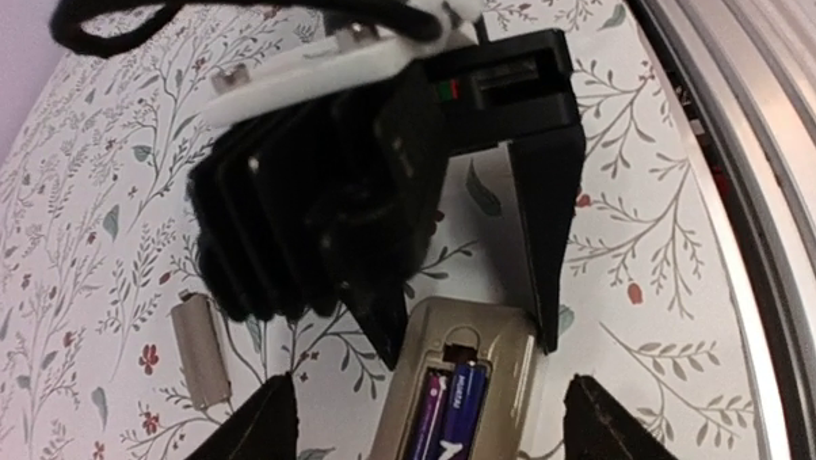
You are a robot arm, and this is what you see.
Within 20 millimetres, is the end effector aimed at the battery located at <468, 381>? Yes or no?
no

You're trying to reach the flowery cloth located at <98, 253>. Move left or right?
left

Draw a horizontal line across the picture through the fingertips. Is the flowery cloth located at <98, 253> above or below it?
above

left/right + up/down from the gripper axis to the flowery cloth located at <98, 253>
233 millimetres to the left; 80 millimetres down

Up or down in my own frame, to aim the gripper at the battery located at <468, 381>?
down

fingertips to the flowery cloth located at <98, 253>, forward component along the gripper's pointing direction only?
approx. 148 millimetres

